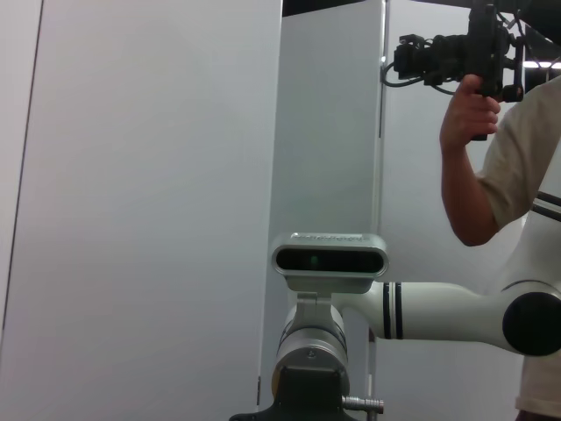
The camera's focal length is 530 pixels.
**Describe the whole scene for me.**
A white robot arm with dark bands reaches in from the right, with a rounded sensor bar that has a dark front near its end. Behind it are large pale panels. At the upper right, a person in a light short-sleeved top holds up a black device with cables, and their head is out of view.

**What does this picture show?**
It shows a white robot arm in front of pale panels, with a partly visible person holding a black handheld device beside it.

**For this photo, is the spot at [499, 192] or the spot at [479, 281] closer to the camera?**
The spot at [499, 192] is in front.

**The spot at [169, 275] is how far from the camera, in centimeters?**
Close to 85.8 cm.

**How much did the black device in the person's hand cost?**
I can't tell its price from the photo.

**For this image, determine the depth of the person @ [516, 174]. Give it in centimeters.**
Looks like 92.5 cm.

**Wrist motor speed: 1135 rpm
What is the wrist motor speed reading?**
1135 rpm

